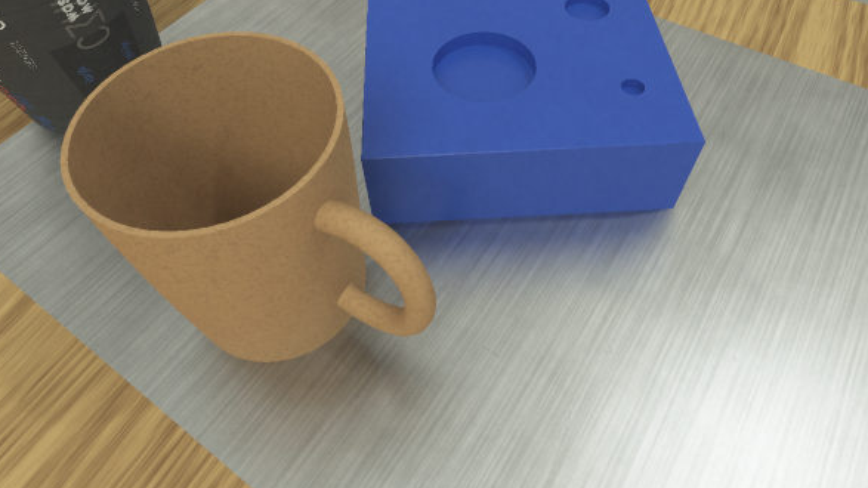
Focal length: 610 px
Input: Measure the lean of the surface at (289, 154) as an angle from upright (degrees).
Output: 4
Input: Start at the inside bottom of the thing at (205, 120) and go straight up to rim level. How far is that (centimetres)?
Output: 9.5
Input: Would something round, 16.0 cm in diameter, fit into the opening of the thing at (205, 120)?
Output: No
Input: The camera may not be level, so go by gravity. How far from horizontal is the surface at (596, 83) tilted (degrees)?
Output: 0
